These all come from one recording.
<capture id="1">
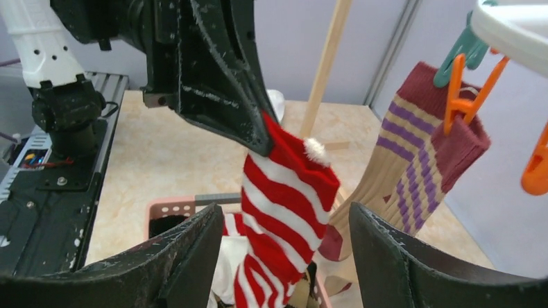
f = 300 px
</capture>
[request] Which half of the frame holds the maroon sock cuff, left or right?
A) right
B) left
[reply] A) right
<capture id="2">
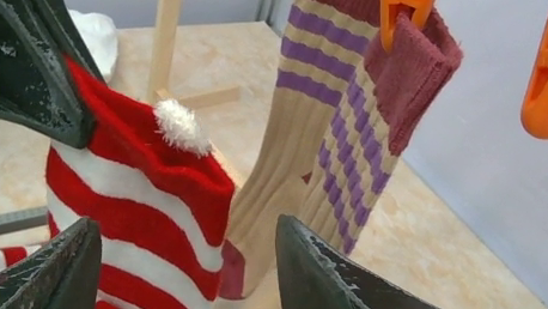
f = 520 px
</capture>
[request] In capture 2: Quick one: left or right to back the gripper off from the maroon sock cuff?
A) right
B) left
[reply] B) left
